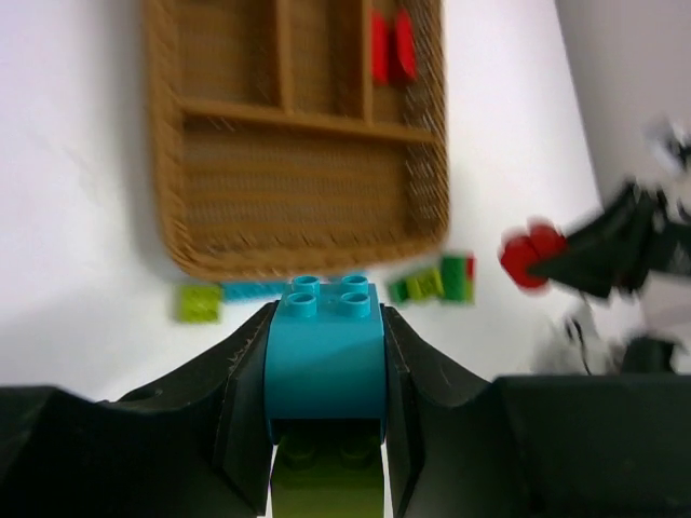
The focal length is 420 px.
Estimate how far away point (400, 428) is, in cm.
8.3
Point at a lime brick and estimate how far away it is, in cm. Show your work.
Pixel: (327, 480)
Opposite edges: (273, 469), (381, 469)
Size in pixels = 381 - 273 = 108 px
True size: about 2.7 cm
Depth = focal length * true size / size in pixels = 420 * 2.7 / 108 = 10.5 cm
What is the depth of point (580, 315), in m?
0.744
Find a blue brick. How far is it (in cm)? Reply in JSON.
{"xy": [324, 356], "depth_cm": 10.8}
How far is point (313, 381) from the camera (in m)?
0.107
